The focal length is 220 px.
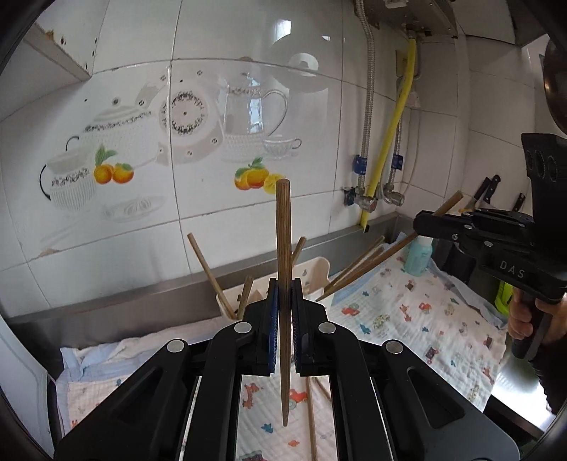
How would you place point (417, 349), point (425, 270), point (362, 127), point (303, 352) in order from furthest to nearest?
1. point (425, 270)
2. point (362, 127)
3. point (417, 349)
4. point (303, 352)

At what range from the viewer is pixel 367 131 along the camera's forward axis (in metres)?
0.409

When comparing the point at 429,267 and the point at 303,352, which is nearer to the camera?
the point at 303,352

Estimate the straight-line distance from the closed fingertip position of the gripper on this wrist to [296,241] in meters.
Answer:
0.350

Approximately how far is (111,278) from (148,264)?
7.8cm

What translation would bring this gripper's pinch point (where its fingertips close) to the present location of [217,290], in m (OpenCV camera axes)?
(-0.094, 0.049, 0.152)

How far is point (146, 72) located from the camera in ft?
0.639

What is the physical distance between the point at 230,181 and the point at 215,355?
31.2 cm

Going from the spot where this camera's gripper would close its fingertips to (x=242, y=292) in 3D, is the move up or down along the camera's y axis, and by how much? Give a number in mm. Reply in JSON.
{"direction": "down", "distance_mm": 59}

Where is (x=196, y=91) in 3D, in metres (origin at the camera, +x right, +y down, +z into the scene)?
(-0.129, -0.199, 0.251)

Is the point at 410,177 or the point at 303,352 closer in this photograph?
the point at 303,352

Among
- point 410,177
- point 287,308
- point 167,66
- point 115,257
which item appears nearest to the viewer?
point 287,308

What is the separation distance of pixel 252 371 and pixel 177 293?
1.073 ft

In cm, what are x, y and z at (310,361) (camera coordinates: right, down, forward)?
(0.9, 4.6, 6.6)

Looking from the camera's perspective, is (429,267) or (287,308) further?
(429,267)

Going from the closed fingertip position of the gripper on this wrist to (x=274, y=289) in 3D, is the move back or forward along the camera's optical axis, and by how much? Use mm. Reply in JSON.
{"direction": "back", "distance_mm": 19}

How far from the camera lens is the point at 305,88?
13.32 inches

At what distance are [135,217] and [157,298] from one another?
0.143 metres

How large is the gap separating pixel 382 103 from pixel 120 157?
0.578 meters

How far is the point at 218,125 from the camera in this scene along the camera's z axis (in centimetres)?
29.2

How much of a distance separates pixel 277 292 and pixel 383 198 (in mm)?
529

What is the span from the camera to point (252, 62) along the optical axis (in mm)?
270

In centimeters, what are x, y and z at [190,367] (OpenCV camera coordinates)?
(-3.5, 5.0, 6.2)

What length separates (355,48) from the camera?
348 millimetres

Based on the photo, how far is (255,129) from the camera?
0.328 m

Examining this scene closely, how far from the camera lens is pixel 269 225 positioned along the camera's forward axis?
0.424 meters

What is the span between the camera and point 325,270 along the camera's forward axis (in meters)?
0.378
